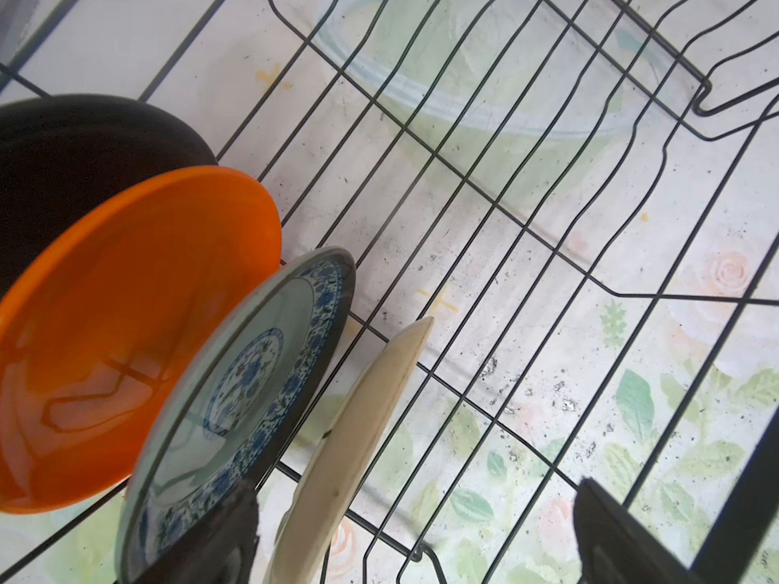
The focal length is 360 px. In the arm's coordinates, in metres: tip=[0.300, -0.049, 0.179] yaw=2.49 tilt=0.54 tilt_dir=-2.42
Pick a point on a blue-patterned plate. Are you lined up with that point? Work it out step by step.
Blue-patterned plate: at (227, 422)
Spot straight below the gripper: (386, 389)
Offset right in the picture ≈ -0.076 m
Offset up in the picture ≈ 0.002 m
Picture right, in the arm's axes = (cos(yaw), sin(yaw)) = (cos(2.49), sin(2.49)) = (-0.795, 0.606)
Picture up, in the arm's axes = (-sin(yaw), cos(yaw)) = (-0.606, -0.795)
Move = offset right × picture right + offset up × picture up = -0.076 × (-0.795, 0.606) + 0.002 × (-0.606, -0.795) = (0.059, -0.048) m
Goal = tip + move = (0.300, -0.049) + (0.059, -0.048) = (0.359, -0.097) m
Length of the move = √(0.059² + (-0.048)²) = 0.076 m
Lined up (within 0.02 m)? 0.076 ≥ 0.02, so no
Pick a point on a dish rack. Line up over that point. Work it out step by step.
Dish rack: at (562, 158)
Spot straight below the gripper: (386, 389)
Offset right in the picture ≈ 0.133 m
Offset up in the picture ≈ 0.159 m
Picture right, in the arm's axes = (cos(yaw), sin(yaw)) = (cos(2.49), sin(2.49)) = (-0.795, 0.606)
Picture up, in the arm's axes = (-sin(yaw), cos(yaw)) = (-0.606, -0.795)
Move = offset right × picture right + offset up × picture up = 0.133 × (-0.795, 0.606) + 0.159 × (-0.606, -0.795) = (-0.202, -0.046) m
Goal = tip + move = (0.300, -0.049) + (-0.202, -0.046) = (0.098, -0.095) m
Length of the move = √((-0.202)² + (-0.046)²) = 0.207 m
Lined up before moving (within 0.02 m)? 0.207 ≥ 0.02, so no
